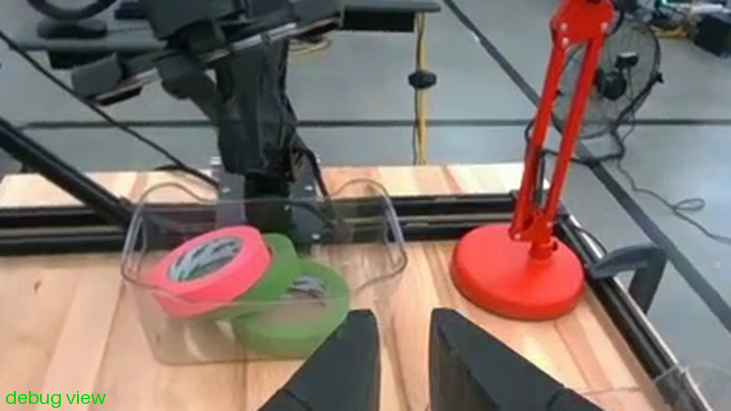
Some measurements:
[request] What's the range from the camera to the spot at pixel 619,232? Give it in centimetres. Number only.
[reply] 240.0
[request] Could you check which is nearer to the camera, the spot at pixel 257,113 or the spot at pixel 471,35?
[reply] spot at pixel 257,113
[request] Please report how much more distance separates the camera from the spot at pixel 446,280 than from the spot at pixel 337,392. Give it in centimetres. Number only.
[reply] 63.8
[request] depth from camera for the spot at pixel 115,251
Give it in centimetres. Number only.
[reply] 71.2
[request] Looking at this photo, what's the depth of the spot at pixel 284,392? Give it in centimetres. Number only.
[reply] 7.1
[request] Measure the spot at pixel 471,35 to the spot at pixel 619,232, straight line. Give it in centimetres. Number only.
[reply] 235.5
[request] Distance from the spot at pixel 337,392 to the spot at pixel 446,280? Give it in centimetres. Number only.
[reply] 64.8
